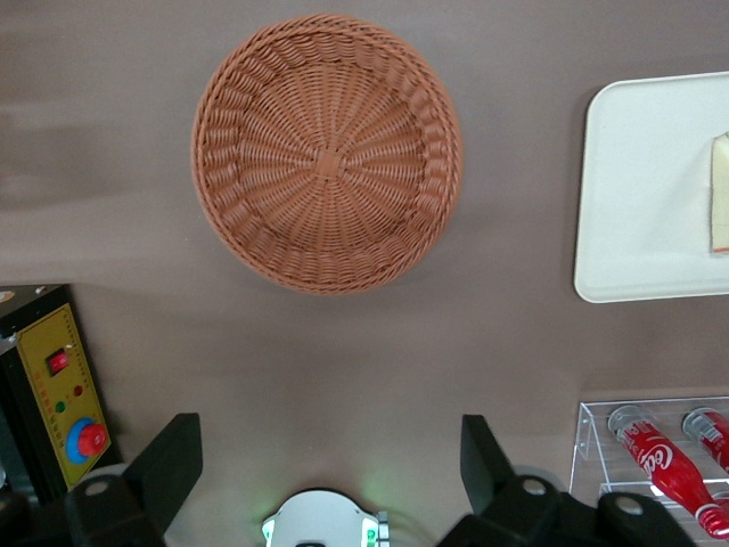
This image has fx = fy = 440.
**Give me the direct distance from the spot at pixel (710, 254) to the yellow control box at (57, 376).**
Between the spot at pixel (710, 254) and the yellow control box at (57, 376), the distance is 838 mm.

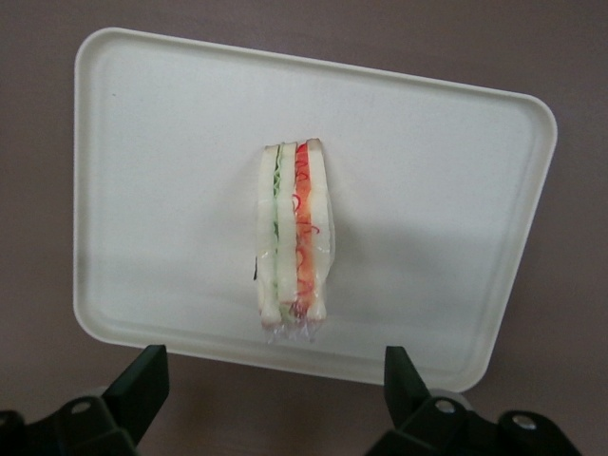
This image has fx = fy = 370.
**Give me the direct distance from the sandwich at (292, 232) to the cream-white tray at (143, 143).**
Between the sandwich at (292, 232) and the cream-white tray at (143, 143), the distance is 155 mm.

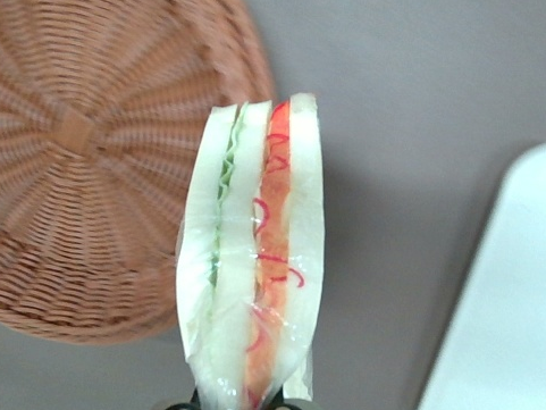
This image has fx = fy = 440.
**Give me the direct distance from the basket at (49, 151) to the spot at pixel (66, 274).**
Between the basket at (49, 151) and the spot at pixel (66, 274), the distance is 95 mm.

